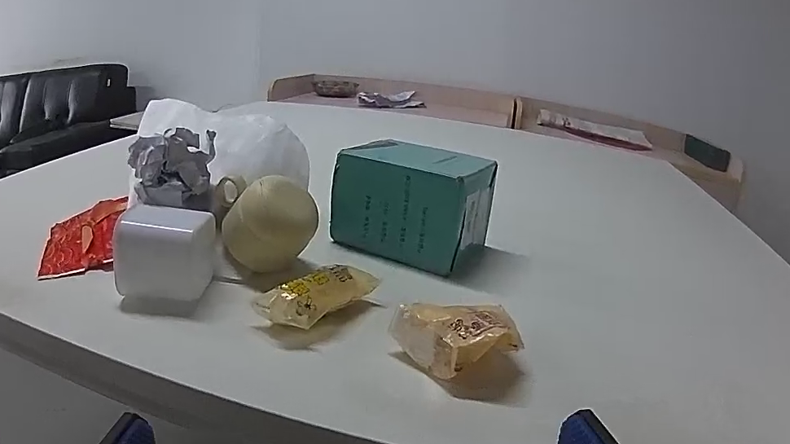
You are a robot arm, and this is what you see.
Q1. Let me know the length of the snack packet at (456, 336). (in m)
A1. Looks like 0.07 m.

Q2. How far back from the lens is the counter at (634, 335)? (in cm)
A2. It's about 31 cm away.

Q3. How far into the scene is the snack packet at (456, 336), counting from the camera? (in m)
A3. Somewhere near 0.24 m.

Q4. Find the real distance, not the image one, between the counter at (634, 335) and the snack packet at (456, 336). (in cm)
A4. It comes to 16 cm.

